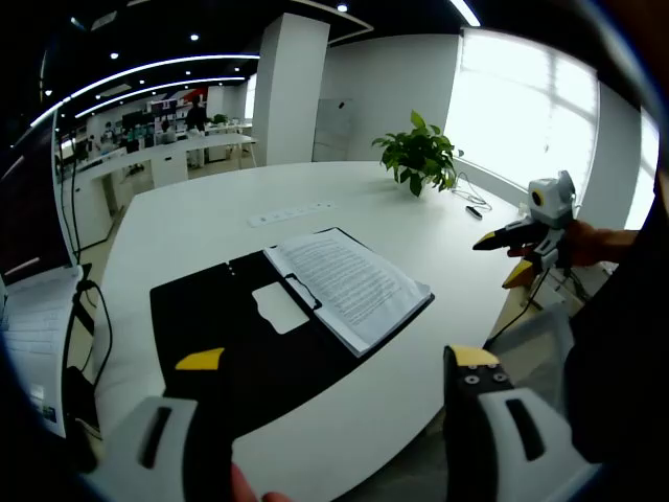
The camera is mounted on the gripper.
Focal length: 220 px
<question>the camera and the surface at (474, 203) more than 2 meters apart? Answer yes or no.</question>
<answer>No.</answer>
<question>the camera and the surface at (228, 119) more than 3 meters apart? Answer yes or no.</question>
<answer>Yes.</answer>
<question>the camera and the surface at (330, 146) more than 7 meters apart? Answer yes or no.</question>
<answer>No.</answer>
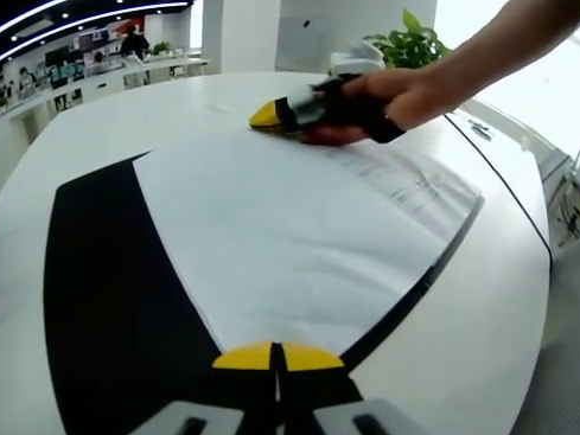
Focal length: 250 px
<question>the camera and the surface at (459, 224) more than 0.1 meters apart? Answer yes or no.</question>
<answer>Yes.</answer>
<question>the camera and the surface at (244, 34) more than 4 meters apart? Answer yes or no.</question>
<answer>No.</answer>
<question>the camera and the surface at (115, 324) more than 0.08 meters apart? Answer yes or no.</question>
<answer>Yes.</answer>
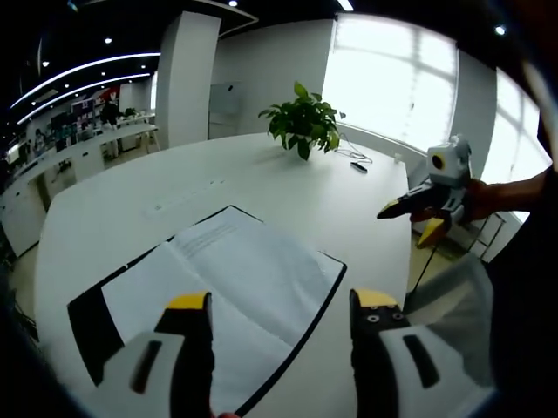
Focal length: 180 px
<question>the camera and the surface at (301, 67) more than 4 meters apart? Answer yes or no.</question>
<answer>No.</answer>
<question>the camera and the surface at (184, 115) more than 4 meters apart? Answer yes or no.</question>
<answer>No.</answer>
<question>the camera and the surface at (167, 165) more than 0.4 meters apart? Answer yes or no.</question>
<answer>Yes.</answer>
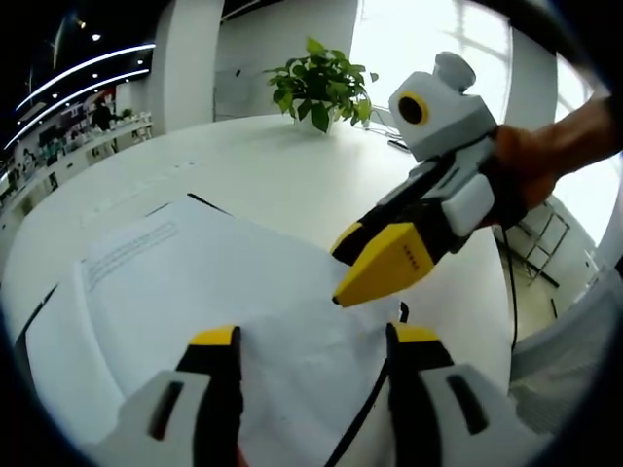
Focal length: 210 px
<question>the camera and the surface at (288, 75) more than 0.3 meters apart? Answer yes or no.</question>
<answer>Yes.</answer>
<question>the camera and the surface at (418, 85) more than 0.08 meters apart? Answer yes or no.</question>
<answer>Yes.</answer>
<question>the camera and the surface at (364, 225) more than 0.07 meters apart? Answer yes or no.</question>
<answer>Yes.</answer>
